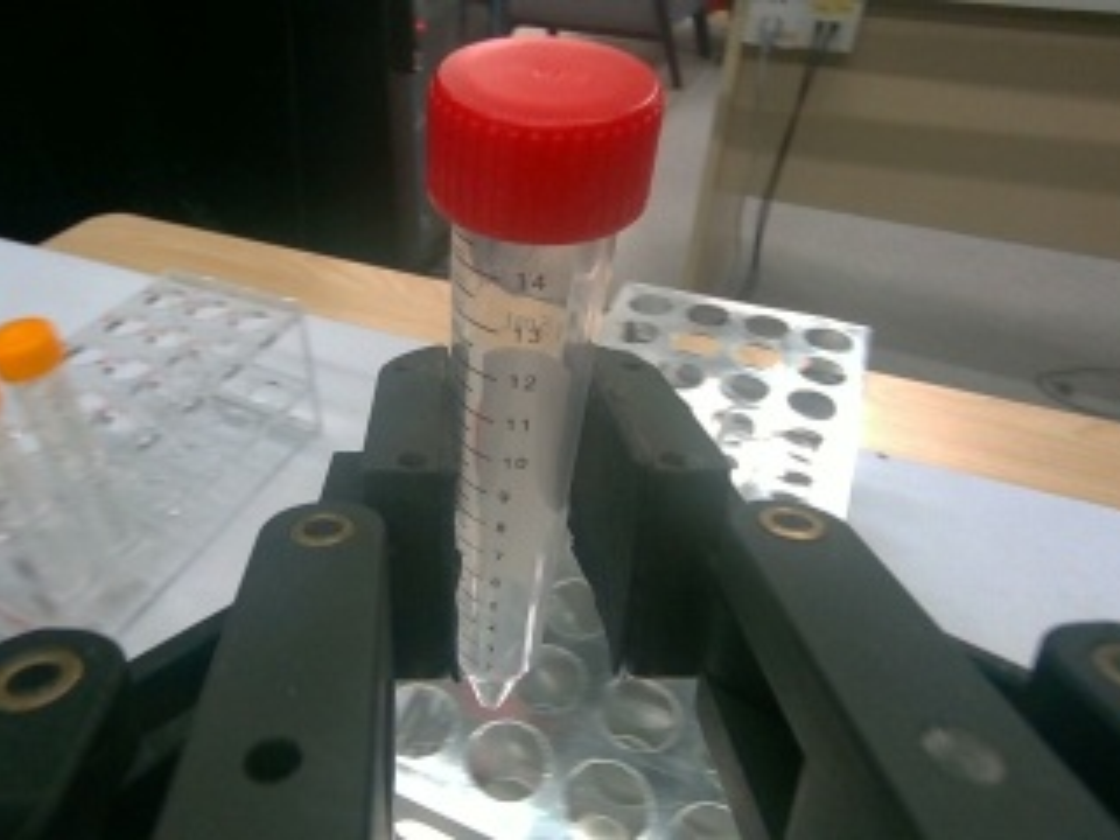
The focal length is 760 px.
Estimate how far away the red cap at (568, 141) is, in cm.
6.3
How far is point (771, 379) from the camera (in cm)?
28.3
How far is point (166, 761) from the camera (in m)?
0.062
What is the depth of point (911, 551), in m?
0.313
